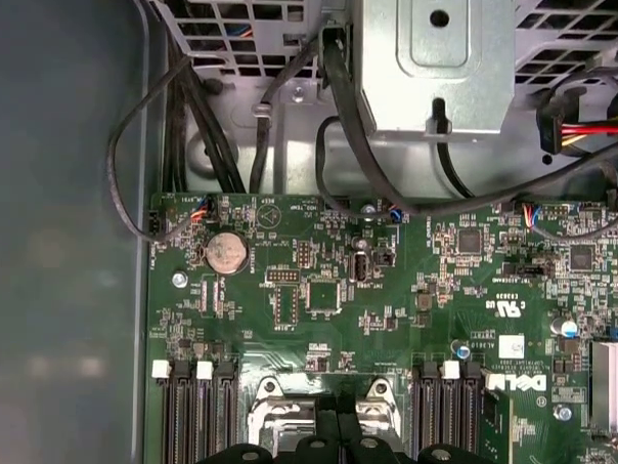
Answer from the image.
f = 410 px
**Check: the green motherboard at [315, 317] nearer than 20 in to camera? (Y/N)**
Y

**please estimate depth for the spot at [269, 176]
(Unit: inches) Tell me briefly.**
I'd say 8.7 in.

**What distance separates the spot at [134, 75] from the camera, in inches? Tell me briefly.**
Looks like 7.4 in.

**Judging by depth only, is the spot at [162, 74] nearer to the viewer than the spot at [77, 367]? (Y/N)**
N

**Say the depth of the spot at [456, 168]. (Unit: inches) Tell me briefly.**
8.8 in, roughly.

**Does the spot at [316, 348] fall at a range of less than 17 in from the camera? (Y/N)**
Y

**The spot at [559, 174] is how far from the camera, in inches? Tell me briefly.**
7.6 in from the camera.

